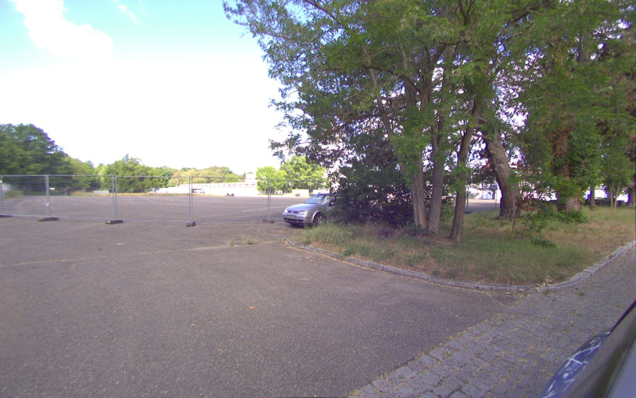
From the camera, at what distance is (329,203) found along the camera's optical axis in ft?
44.2

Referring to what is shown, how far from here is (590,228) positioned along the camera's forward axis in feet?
36.7

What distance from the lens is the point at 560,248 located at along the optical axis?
748 centimetres

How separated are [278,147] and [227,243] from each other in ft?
11.5

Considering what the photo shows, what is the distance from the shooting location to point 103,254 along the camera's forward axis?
7.46 metres

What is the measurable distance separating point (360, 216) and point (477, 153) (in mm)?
12234

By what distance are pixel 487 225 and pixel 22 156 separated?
9157 cm

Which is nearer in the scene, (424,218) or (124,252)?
(124,252)

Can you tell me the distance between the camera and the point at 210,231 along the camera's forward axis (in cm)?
1184

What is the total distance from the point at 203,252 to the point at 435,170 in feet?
58.2

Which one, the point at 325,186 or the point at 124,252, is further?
the point at 325,186

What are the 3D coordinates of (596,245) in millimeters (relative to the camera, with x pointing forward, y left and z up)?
(9251, -7949, -1357)

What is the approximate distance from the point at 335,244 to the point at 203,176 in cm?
790

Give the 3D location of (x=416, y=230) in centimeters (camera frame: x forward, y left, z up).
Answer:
(895, -280, -91)

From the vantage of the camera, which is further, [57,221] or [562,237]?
[57,221]

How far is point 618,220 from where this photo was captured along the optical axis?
1591cm

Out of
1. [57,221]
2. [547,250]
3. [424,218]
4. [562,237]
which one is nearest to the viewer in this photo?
[547,250]

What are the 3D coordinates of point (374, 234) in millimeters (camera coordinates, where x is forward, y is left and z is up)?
(9278, -1706, -1077)

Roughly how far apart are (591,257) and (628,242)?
14.2 ft

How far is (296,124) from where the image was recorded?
9884 millimetres

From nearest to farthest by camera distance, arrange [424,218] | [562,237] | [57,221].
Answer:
1. [424,218]
2. [562,237]
3. [57,221]

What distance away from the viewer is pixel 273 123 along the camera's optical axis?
10.8 metres

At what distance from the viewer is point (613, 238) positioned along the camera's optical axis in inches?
411
